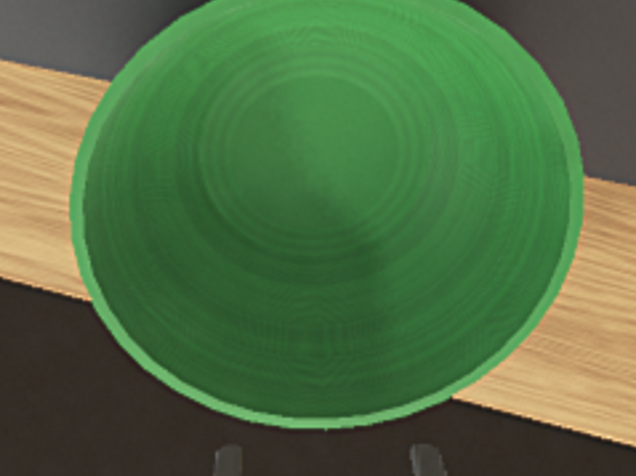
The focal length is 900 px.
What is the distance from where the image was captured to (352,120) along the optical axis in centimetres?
23.0

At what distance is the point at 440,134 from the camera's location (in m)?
0.230

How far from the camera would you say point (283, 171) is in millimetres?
236

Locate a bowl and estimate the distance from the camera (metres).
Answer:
(325, 200), 0.241 metres

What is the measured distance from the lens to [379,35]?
213mm

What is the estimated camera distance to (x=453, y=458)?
81.4 cm
